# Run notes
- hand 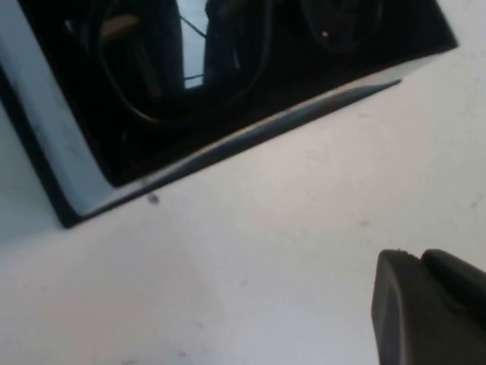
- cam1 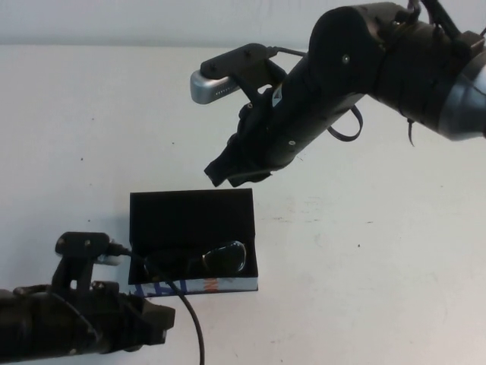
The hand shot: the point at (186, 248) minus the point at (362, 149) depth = -0.051 meters
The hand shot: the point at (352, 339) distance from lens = 0.164 meters
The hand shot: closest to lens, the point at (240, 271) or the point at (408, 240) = the point at (240, 271)
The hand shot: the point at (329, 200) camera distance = 0.173 meters
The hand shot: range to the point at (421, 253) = 0.195 meters
